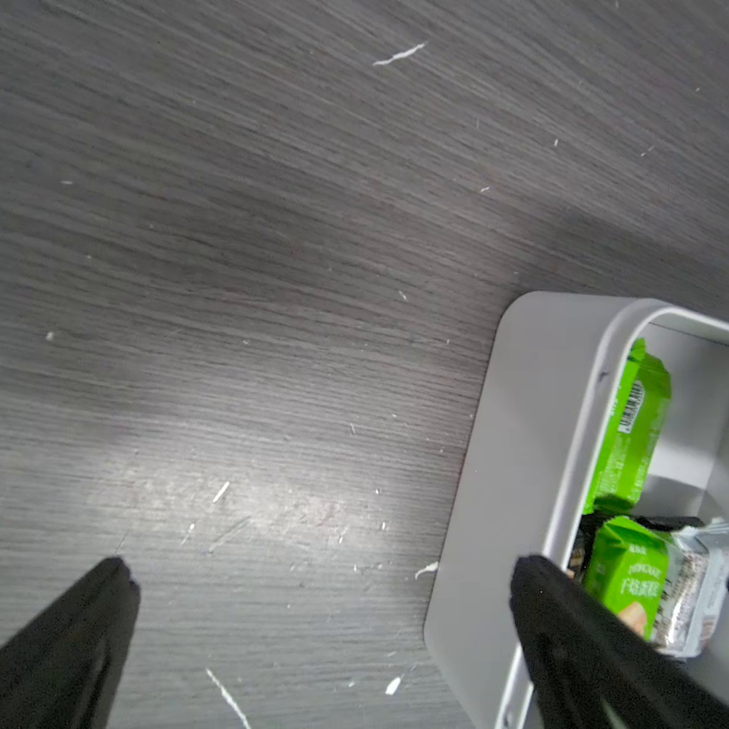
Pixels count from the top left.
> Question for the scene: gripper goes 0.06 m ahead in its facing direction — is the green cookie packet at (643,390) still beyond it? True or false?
True.
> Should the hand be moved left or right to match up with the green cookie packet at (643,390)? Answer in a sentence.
That's right.
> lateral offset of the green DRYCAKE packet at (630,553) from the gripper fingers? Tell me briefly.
Probably 0.153 m right.
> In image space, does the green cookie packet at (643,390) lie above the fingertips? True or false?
True.
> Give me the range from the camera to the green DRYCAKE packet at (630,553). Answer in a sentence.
It's roughly 0.193 m from the lens.
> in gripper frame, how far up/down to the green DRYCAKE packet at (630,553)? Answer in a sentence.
Move 0.078 m down.
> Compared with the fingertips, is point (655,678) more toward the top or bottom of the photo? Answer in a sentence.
Point (655,678) is closer to the bottom edge than the fingertips.
